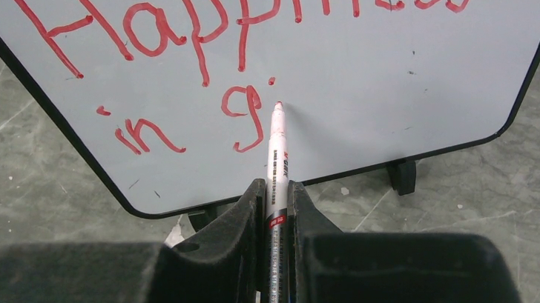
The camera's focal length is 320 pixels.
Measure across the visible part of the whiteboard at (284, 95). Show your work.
Actual size ≈ 30.7 cm
Endpoints: (34, 95), (521, 95)
Size in the image = 521 − 34 = 487 px
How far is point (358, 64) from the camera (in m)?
0.190
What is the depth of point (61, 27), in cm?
14.8
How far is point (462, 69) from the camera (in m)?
0.205
